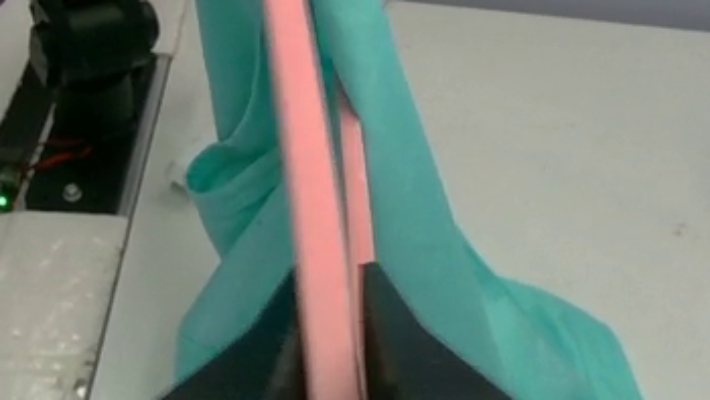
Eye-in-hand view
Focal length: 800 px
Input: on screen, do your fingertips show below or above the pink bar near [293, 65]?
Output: below
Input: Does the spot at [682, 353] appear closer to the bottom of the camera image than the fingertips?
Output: yes
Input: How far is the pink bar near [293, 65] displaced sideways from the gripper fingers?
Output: 0.3 inches left
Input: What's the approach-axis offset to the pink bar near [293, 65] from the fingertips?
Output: 0.5 inches
